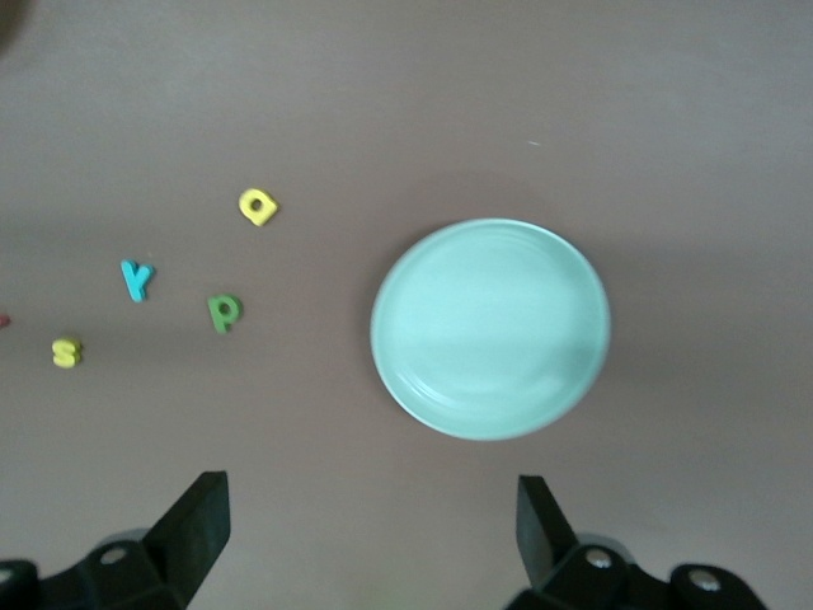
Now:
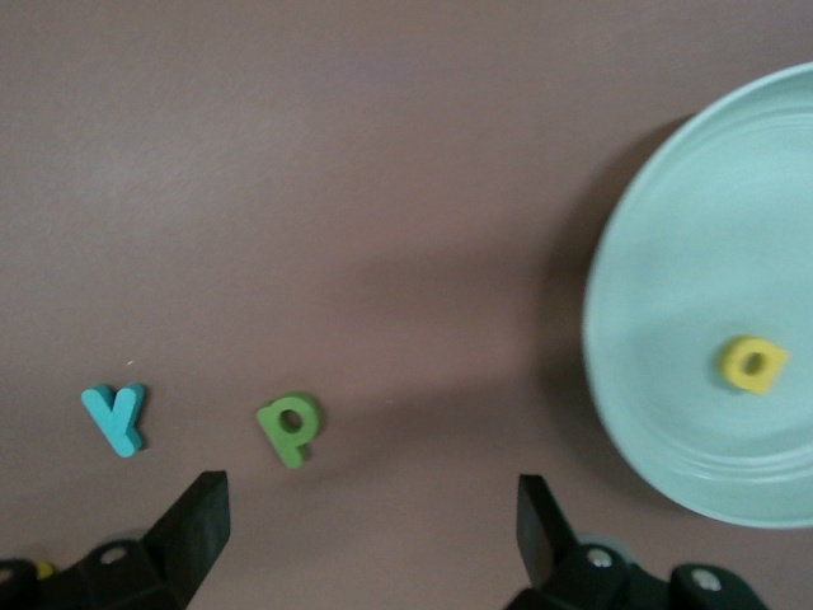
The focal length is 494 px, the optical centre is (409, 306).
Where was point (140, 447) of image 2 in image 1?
[144, 299]
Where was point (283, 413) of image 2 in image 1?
[222, 304]
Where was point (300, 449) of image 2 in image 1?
[226, 325]
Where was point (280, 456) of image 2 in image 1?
[214, 325]
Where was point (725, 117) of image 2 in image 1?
[475, 230]
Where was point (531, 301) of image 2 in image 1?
[363, 287]
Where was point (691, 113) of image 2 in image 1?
[469, 220]
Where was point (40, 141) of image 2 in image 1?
[134, 130]
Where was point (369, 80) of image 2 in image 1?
[309, 153]
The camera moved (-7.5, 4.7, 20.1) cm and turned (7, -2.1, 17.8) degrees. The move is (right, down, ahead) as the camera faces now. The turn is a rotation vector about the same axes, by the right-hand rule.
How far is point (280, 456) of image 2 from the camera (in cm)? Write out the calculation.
Match in image 1: (214, 325)
Lens distortion: small
Without the rotation = (214, 325) rotated by (-7, 2.1, -17.8) degrees = (255, 441)
Disparity in x = 255 − 280 = -25 px
Pixels from centre = 255 − 409 = -154 px
Depth = (focal length × move right − pixels from centre × move ahead) / disparity = (494 × (-7.5) − (-154) × 20.1) / (-25) = (-3705 − (-3095.4)) / (-25) = -609.6 / (-25) = 24.4 cm
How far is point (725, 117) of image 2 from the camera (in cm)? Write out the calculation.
Match in image 1: (475, 230)
Lens distortion: small
Without the rotation = (475, 230) rotated by (-7, 2.1, -17.8) degrees = (475, 271)
Disparity in x = 475 − 725 = -250 px
Pixels from centre = 475 − 409 = 66 px
Depth = (focal length × move right − pixels from centre × move ahead) / disparity = (494 × (-7.5) − 66 × 20.1) / (-250) = (-3705 − 1326.6) / (-250) = -5031.6 / (-250) = 20.1 cm
